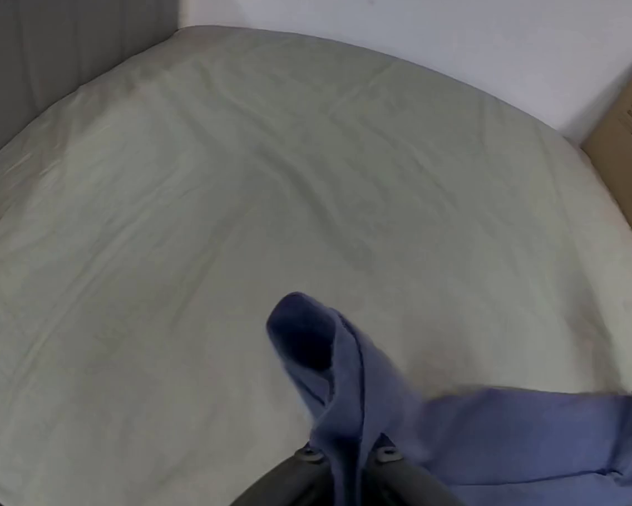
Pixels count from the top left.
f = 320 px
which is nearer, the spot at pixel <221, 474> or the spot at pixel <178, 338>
The spot at pixel <221, 474>

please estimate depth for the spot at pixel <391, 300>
29.6 centimetres

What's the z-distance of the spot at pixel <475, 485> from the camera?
18.3 centimetres

